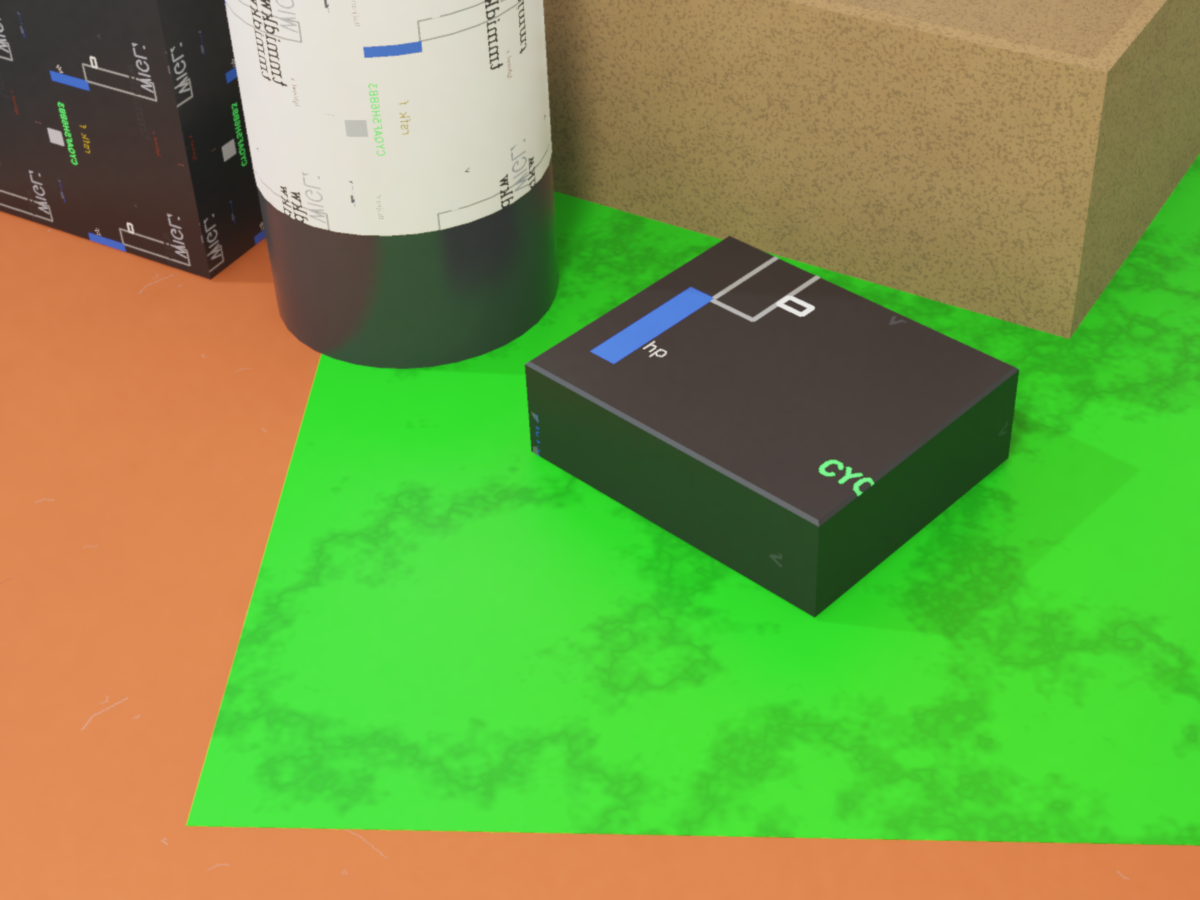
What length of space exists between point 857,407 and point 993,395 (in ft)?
0.104

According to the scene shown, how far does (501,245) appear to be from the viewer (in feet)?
1.566

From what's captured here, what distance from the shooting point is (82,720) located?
1.302 feet

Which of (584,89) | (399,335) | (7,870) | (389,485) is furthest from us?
(584,89)

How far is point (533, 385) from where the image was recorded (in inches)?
17.51

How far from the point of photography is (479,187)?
0.463 meters

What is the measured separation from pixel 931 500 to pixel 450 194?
135 millimetres

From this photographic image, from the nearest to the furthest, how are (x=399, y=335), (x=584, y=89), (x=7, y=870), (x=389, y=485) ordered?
1. (x=7, y=870)
2. (x=389, y=485)
3. (x=399, y=335)
4. (x=584, y=89)

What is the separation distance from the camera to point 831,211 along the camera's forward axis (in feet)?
1.658

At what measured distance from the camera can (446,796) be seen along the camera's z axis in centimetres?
37.7

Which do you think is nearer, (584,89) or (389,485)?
(389,485)

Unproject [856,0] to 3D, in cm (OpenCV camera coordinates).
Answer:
(8.5, -14.9, 63.6)

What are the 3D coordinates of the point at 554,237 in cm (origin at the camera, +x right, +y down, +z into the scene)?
(-1.2, -5.6, 50.4)

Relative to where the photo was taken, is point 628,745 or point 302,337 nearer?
point 628,745

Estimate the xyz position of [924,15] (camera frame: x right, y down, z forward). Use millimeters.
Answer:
(106, -141, 626)

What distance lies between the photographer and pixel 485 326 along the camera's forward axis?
488 mm

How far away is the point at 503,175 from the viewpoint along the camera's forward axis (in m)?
0.467

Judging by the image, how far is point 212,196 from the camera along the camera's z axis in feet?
1.684

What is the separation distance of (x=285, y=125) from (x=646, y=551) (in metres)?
0.132

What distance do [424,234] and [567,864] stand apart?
0.555 feet

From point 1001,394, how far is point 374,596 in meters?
0.147

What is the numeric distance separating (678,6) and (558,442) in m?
0.125

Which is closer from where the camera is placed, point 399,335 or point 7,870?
point 7,870
